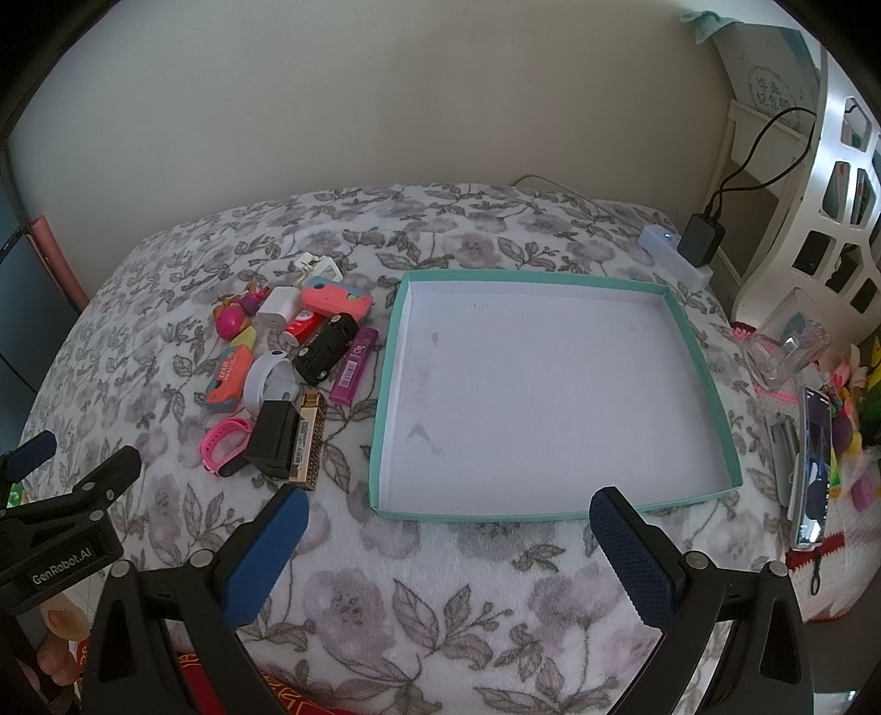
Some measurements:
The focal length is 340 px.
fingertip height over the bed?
~11.2 centimetres

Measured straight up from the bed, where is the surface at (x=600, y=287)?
~1.8 centimetres

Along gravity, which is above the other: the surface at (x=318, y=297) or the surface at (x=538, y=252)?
The surface at (x=318, y=297)

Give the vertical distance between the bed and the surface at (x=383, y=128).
~10.2 centimetres

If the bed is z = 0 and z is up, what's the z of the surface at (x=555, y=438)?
~0.0 centimetres

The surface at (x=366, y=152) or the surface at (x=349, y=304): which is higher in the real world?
The surface at (x=366, y=152)

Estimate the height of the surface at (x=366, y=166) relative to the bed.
~3.0 centimetres

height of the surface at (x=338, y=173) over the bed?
~2.2 centimetres

